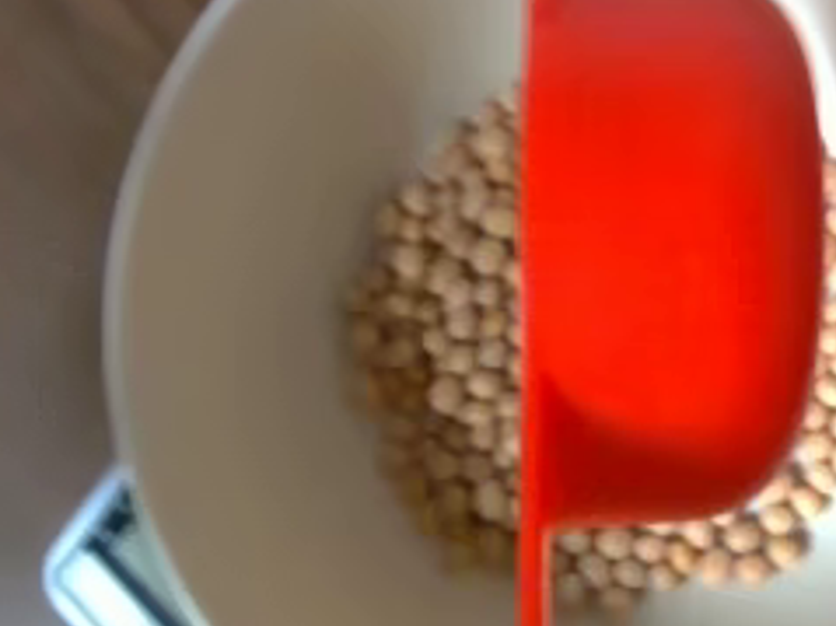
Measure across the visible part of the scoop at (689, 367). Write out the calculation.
Physical span: about 2.4 cm
Endpoints: (524, 366), (811, 369)
Span in the image = sqrt((811 - 524)^2 + (369 - 366)^2) = 287 px
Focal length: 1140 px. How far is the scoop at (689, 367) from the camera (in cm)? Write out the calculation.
Distance = focal length * physical span / span in the image = 1140 * 2.4 / 287 = 9.5 cm
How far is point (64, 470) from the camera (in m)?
0.313
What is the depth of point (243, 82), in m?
0.196
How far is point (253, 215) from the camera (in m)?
0.211
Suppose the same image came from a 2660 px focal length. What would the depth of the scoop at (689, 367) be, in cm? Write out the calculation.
Distance = focal length * physical span / span in the image = 2660 * 2.4 / 287 = 22.2 cm
